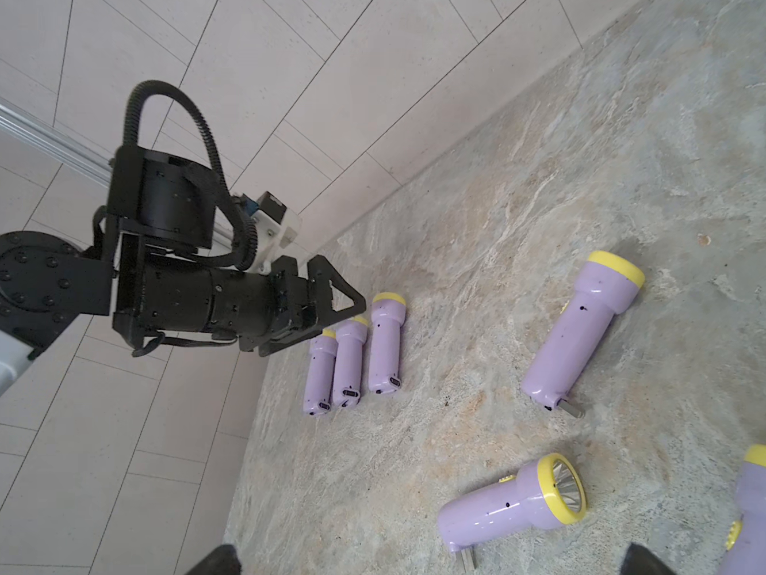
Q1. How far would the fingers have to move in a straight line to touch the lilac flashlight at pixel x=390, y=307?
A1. about 439 mm

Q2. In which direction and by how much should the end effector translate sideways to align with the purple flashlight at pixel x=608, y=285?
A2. 138 mm to the right

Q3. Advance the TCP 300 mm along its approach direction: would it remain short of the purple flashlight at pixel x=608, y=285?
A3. no

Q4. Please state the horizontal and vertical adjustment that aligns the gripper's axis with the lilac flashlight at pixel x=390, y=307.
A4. 51 mm to the left; 107 mm down

